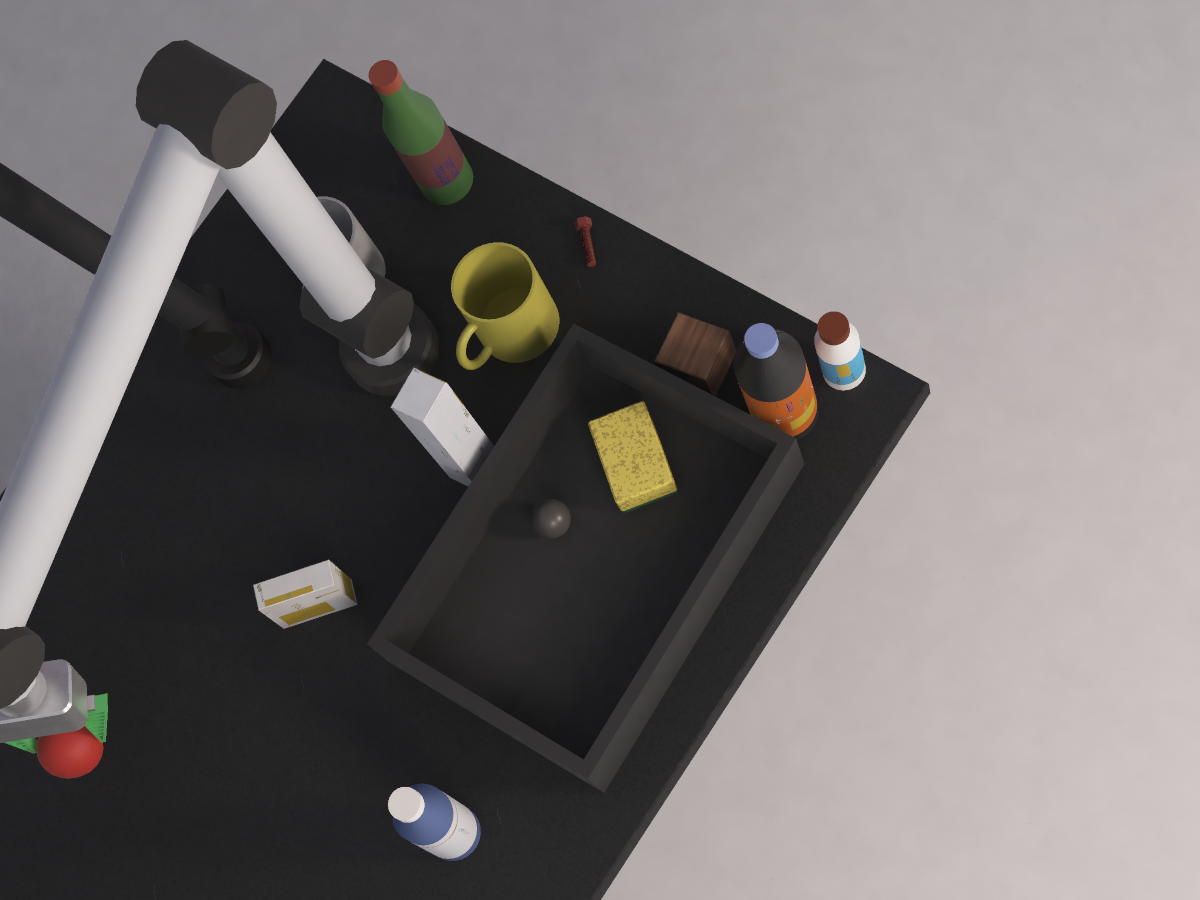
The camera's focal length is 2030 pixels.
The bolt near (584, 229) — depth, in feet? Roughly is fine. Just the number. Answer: 7
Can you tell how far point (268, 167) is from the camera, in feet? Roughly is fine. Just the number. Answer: 6
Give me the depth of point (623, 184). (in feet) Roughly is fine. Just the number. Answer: 10
